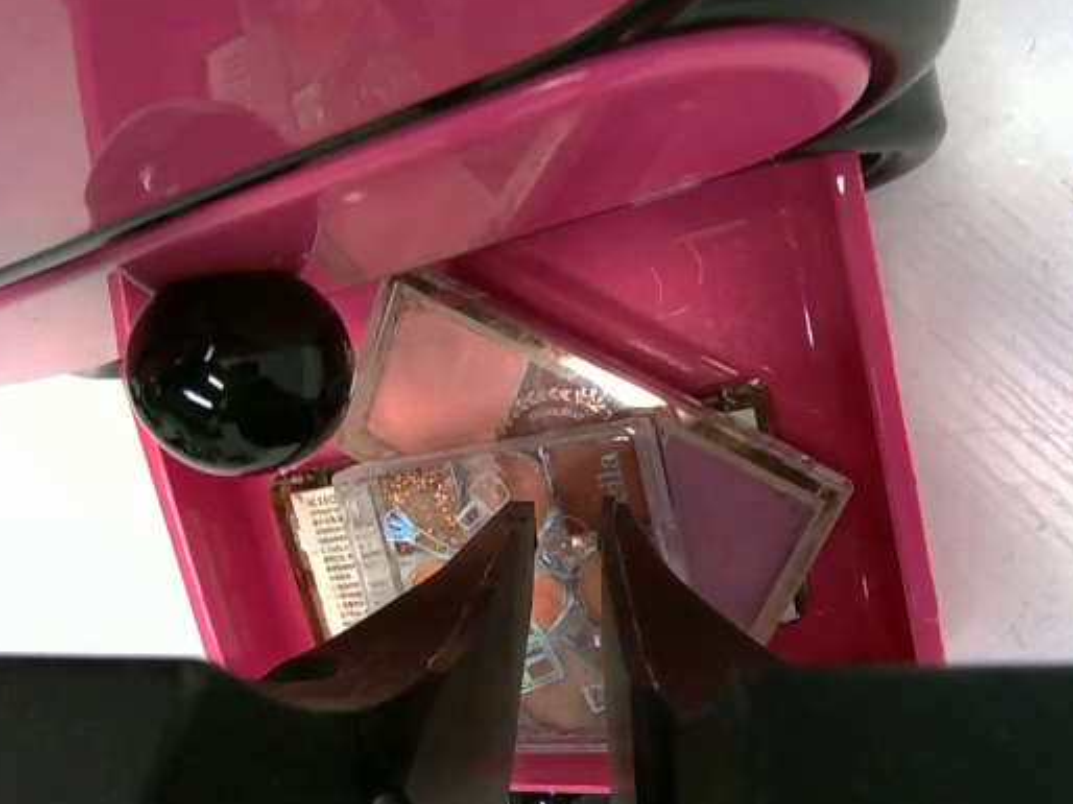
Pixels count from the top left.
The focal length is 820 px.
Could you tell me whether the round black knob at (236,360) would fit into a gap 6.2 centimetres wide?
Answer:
Yes.
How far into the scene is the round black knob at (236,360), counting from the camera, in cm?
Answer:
10.7 centimetres from the camera.
